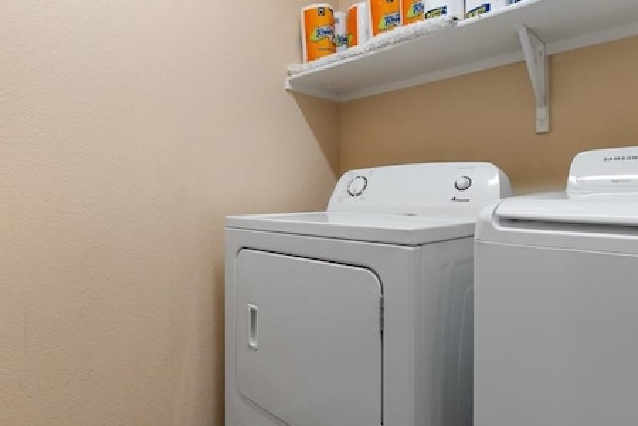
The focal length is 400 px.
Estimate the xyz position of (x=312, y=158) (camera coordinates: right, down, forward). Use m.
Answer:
(-0.04, -0.26, 1.91)

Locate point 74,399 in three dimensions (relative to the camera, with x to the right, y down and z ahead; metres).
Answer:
(-0.73, 0.56, 1.17)

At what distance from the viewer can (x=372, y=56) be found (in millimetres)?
1491

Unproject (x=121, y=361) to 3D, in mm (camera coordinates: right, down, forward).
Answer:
(-637, 474, 1261)

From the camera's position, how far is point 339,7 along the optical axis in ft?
6.70

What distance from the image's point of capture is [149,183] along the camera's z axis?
1.31m

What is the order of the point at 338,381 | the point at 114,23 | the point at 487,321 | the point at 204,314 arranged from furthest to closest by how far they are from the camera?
the point at 204,314, the point at 114,23, the point at 338,381, the point at 487,321

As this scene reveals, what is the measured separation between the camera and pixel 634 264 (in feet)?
2.09

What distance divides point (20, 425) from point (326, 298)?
35.9 inches

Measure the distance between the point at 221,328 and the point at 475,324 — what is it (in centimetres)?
102

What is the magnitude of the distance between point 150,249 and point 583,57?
1.56 meters

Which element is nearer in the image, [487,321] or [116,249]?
[487,321]

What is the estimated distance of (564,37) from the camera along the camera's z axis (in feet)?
4.44

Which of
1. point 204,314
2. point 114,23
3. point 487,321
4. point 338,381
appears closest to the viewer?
point 487,321

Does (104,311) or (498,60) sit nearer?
(104,311)

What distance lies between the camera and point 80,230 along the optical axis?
1.16m

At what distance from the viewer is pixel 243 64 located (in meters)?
1.59

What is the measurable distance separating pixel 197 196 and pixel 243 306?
432 mm

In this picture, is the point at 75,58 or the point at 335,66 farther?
the point at 335,66

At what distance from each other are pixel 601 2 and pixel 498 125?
0.48 metres

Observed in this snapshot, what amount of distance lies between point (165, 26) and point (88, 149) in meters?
0.52

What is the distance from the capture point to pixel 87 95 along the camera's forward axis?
1.16 m

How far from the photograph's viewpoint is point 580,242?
0.68 meters
